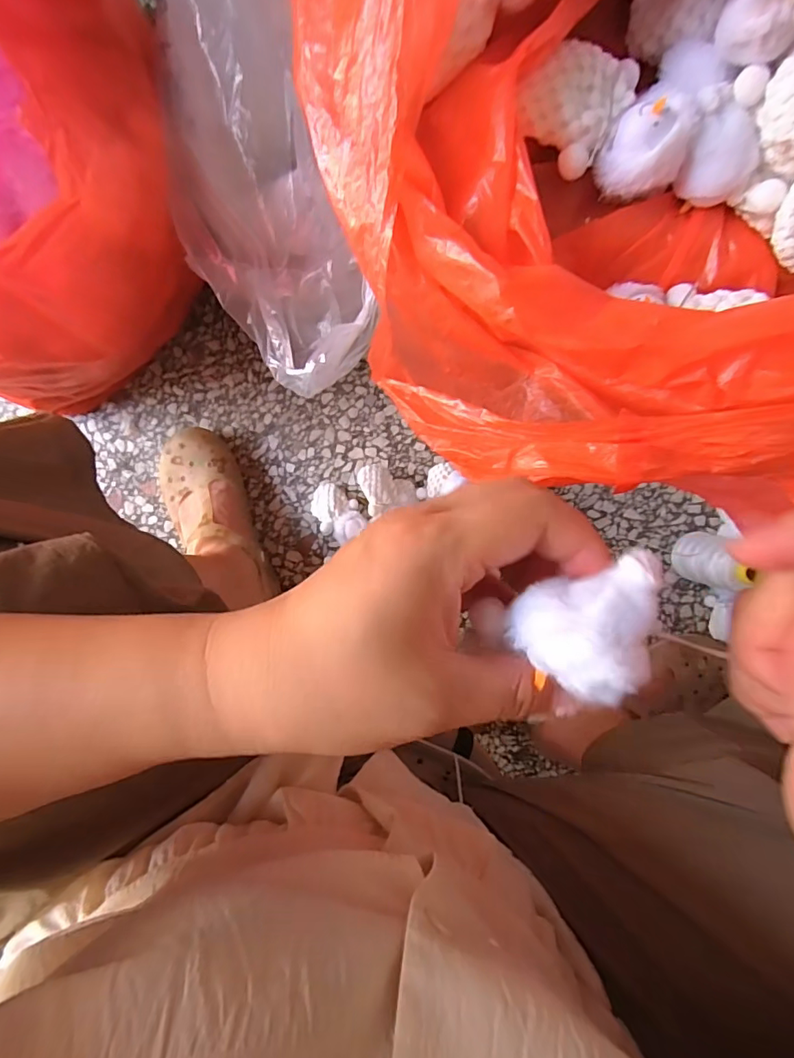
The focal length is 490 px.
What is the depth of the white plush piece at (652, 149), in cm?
22.1
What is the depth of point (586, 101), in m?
0.21
